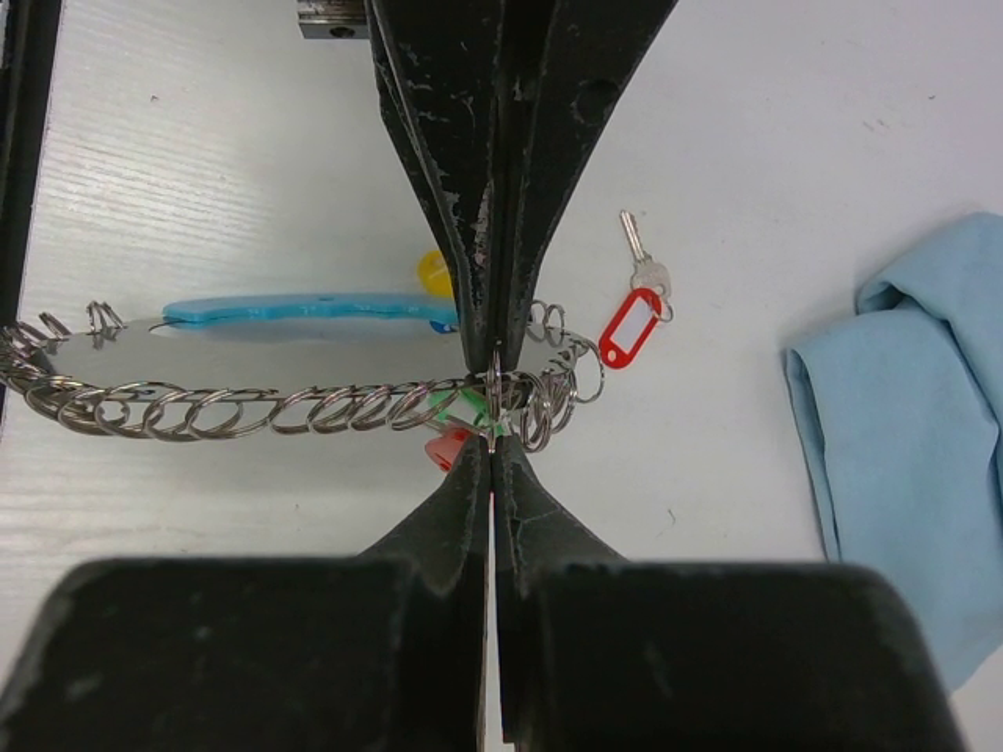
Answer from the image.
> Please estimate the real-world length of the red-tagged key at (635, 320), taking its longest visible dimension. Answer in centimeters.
5 centimeters.
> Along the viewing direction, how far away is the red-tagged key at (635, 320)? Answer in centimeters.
33 centimeters.
